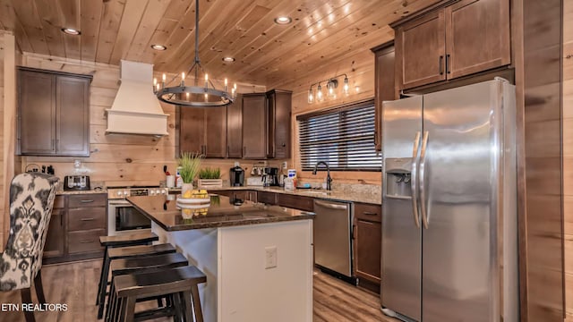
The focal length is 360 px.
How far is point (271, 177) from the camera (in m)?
5.750
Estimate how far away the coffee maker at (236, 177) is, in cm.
571.5
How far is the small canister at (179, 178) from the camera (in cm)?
514.8
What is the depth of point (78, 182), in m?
4.664
